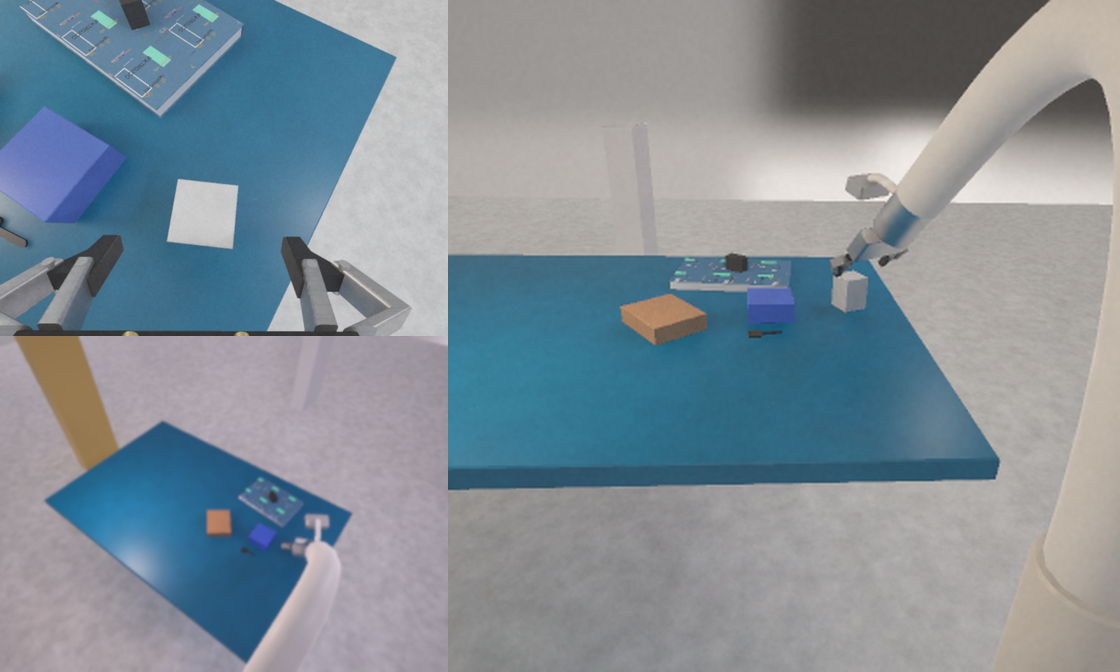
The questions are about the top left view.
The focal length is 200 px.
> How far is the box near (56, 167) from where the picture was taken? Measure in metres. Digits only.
0.163
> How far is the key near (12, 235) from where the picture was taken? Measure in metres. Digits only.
0.176
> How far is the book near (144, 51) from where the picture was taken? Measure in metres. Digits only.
0.222
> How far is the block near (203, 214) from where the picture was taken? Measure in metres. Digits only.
0.133
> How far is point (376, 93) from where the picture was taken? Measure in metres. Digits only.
0.234
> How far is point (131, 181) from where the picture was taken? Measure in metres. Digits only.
0.196
